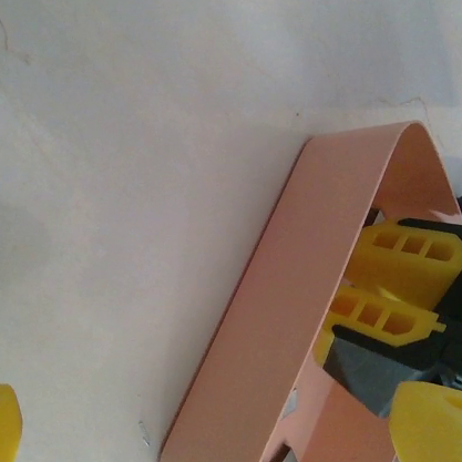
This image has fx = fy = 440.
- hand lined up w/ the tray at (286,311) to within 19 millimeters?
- no
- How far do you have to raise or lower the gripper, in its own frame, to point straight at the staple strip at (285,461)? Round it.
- down: 5 inches
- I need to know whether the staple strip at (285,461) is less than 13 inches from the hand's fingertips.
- yes
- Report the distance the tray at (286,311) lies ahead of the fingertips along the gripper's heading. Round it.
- 2 inches
